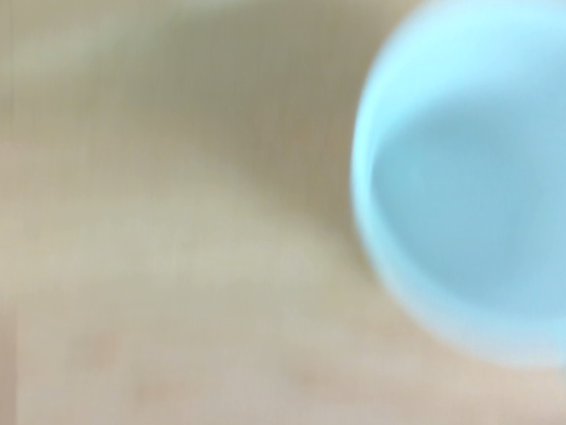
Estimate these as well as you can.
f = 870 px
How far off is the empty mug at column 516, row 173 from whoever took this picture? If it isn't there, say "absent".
The distance between the lens and the empty mug at column 516, row 173 is 31.1 cm.
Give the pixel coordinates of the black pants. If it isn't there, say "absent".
absent
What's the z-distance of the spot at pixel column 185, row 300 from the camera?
The distance between the lens and the spot at pixel column 185, row 300 is 30.2 cm.
